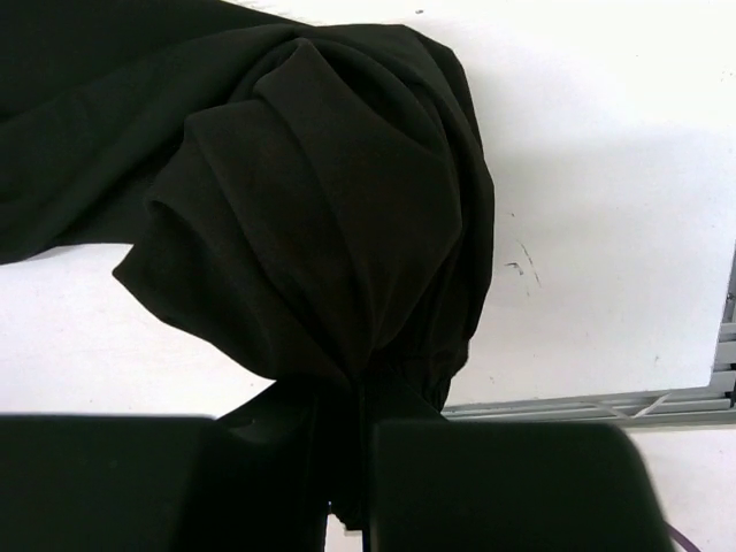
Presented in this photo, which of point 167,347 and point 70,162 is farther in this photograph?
point 167,347

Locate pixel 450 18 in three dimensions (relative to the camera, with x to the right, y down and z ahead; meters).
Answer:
(0.047, -0.153, 0.258)

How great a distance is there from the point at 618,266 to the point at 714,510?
28.2 centimetres

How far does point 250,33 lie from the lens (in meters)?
0.251

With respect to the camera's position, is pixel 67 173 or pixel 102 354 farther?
pixel 102 354

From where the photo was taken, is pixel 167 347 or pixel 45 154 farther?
pixel 167 347

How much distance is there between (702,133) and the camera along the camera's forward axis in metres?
0.273

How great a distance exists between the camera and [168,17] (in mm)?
263

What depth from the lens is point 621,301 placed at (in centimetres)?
33.0

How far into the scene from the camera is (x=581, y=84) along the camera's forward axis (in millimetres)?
267

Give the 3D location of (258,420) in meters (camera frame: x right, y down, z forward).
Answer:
(-0.018, 0.022, 0.072)

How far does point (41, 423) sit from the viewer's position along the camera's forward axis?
33 millimetres

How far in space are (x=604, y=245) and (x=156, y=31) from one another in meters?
0.319

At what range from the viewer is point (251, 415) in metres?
0.075

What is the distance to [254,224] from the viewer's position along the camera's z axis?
4.33 inches

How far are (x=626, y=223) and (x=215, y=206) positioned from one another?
28.6 cm

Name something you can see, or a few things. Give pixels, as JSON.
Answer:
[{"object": "fabric", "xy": [335, 196]}]

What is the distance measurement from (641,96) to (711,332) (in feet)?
0.626
